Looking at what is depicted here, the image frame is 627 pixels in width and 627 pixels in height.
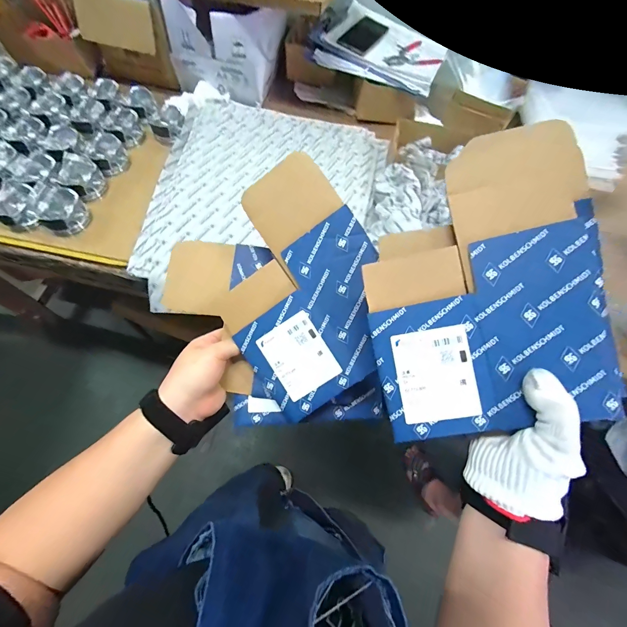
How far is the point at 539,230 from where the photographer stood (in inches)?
9.88

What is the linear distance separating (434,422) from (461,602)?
0.493 ft

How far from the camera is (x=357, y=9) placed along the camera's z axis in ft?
2.84

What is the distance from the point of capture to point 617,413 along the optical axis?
234 millimetres

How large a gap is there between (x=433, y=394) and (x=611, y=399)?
0.13 m

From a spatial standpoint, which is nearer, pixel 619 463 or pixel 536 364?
pixel 536 364

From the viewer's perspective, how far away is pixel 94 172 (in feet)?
2.17

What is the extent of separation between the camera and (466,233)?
0.883 feet

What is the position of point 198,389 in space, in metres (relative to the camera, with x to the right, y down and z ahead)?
(-0.112, 0.074, 0.305)

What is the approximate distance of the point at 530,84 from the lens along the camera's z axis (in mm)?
885

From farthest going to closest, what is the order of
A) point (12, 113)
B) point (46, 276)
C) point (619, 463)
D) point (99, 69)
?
point (46, 276)
point (99, 69)
point (12, 113)
point (619, 463)

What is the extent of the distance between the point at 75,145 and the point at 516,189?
2.756 ft

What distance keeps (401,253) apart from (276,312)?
0.451ft

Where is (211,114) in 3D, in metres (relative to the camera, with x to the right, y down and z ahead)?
(-0.262, -0.510, 0.806)

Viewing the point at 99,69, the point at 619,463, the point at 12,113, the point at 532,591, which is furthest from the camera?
the point at 99,69

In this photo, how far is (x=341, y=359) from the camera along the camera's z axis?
320 mm

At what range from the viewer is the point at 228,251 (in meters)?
0.38

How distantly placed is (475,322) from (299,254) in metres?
0.17

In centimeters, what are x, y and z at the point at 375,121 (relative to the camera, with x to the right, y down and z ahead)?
(17.7, -54.4, 89.3)

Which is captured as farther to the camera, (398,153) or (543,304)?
(398,153)

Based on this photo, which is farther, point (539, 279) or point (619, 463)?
point (619, 463)

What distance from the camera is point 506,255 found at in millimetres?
256

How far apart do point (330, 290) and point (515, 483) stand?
21.9cm
